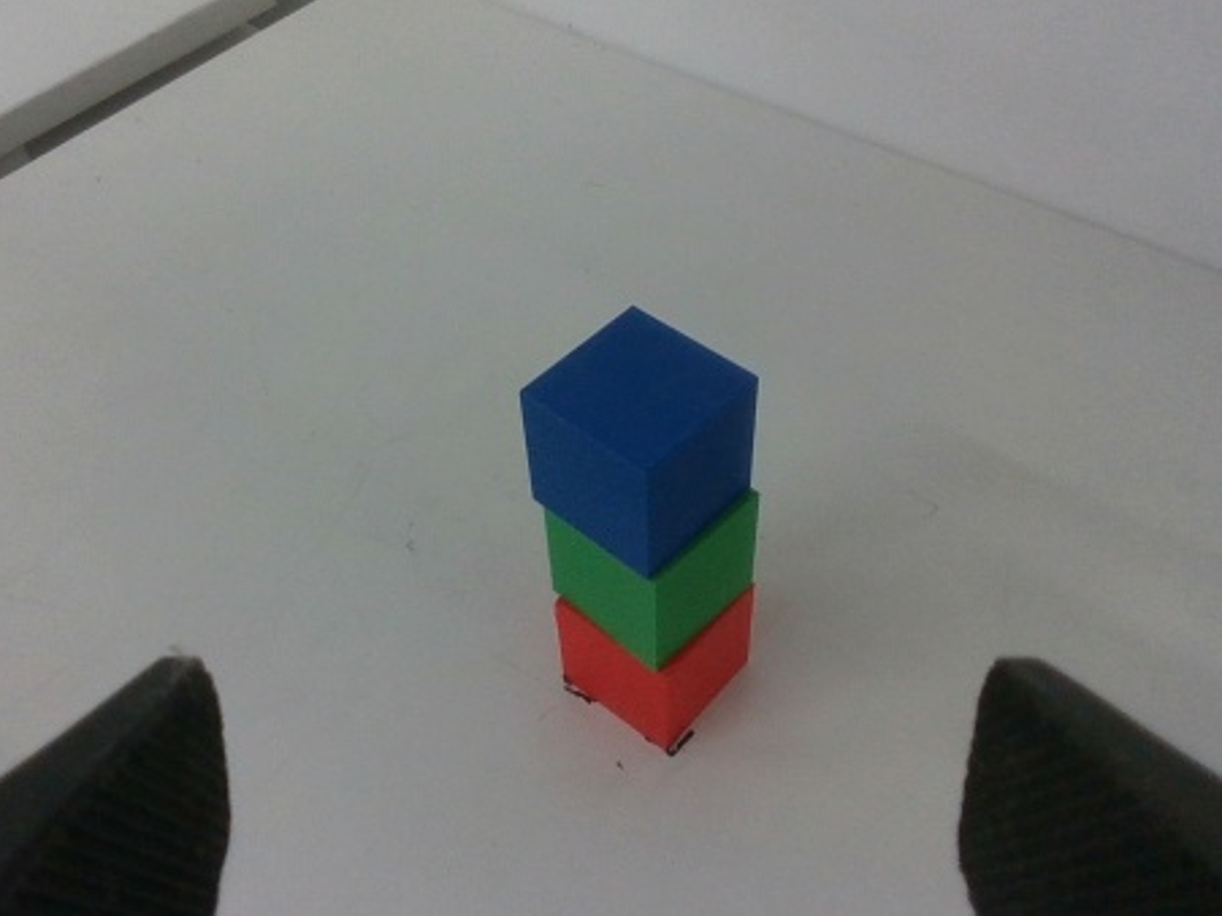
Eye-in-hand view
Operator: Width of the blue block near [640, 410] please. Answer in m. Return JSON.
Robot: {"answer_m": 0.070}
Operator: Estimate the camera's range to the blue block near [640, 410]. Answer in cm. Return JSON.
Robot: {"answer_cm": 34.3}
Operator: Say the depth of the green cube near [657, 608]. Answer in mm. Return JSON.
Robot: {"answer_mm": 377}
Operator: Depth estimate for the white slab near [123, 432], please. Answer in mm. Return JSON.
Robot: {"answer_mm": 572}
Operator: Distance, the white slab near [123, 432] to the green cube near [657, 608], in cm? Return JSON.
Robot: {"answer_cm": 30.5}
